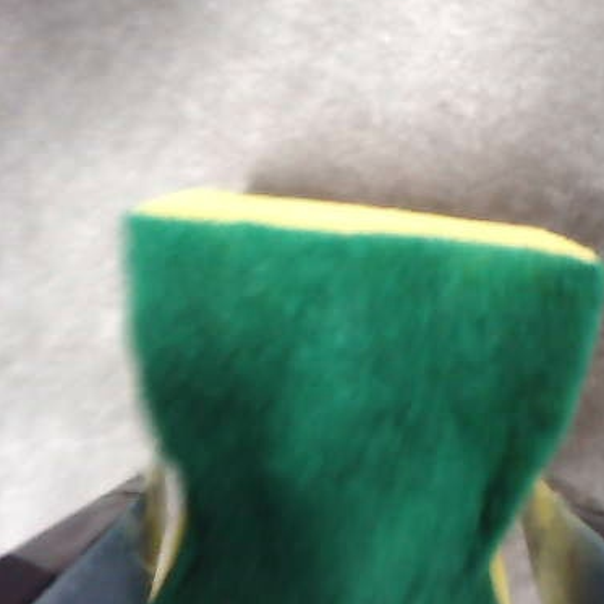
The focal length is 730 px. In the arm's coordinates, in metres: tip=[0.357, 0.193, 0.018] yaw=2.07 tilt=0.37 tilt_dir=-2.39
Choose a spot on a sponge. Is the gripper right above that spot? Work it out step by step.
Sponge: at (360, 373)
Going straight down, the gripper lands at: (345, 486)
Offset right in the picture: about 0.004 m
Offset up in the picture: about 0.023 m
Picture right, in the arm's axes = (cos(yaw), sin(yaw)) = (cos(2.07), sin(2.07)) = (-0.479, 0.878)
Picture up, in the arm's axes = (-sin(yaw), cos(yaw)) = (-0.878, -0.479)
Move = offset right * picture right + offset up * picture up = 0.004 * (-0.479, 0.878) + 0.023 * (-0.878, -0.479) = (-0.022, -0.008) m
Target = tip + move = (0.357, 0.193) + (-0.022, -0.008) = (0.335, 0.185) m
Length of the move = sqrt((-0.022)^2 + (-0.008)^2) = 0.023 m
Lined up (within 0.02 m)? 0.023 >= 0.02, so no
